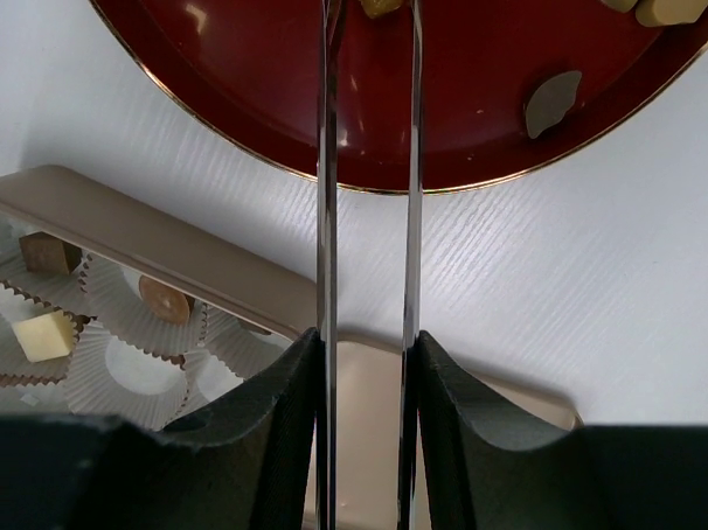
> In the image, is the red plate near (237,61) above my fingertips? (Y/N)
Y.
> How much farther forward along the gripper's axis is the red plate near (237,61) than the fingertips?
The red plate near (237,61): 13.4 cm.
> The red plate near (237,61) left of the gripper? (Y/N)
Y
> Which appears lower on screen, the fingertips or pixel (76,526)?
In the image, pixel (76,526) appears lower than the fingertips.
